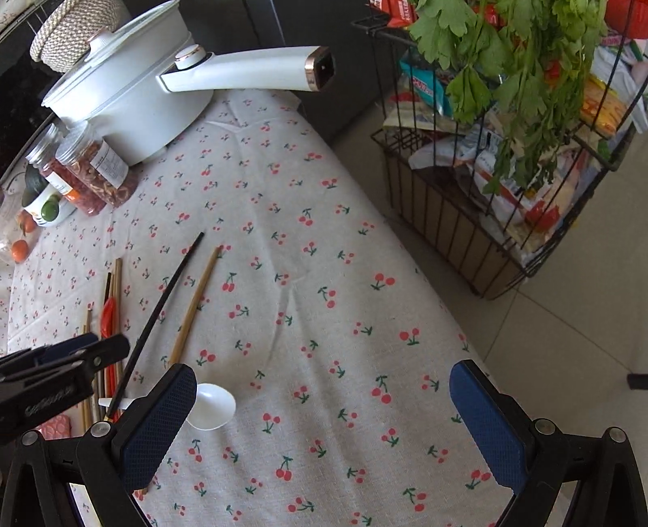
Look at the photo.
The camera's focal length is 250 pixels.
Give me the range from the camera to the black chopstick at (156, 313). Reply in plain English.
From the lens, the black chopstick at (156, 313) is about 0.232 meters away.
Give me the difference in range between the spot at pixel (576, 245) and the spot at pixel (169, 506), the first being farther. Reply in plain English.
The range offset of the spot at pixel (576, 245) beyond the spot at pixel (169, 506) is 0.342 meters.
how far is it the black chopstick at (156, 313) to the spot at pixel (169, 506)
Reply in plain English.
The distance separating the black chopstick at (156, 313) and the spot at pixel (169, 506) is roughly 0.171 meters.
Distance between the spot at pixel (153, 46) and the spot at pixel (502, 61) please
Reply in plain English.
The distance separating the spot at pixel (153, 46) and the spot at pixel (502, 61) is roughly 0.347 meters.
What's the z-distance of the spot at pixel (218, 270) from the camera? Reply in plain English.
Judging by eye, the spot at pixel (218, 270) is 0.248 meters from the camera.
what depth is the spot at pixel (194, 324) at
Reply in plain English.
The camera is separated from the spot at pixel (194, 324) by 0.230 meters.
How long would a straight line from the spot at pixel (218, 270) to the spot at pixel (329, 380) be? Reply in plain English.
A straight line from the spot at pixel (218, 270) to the spot at pixel (329, 380) would be 0.134 meters long.
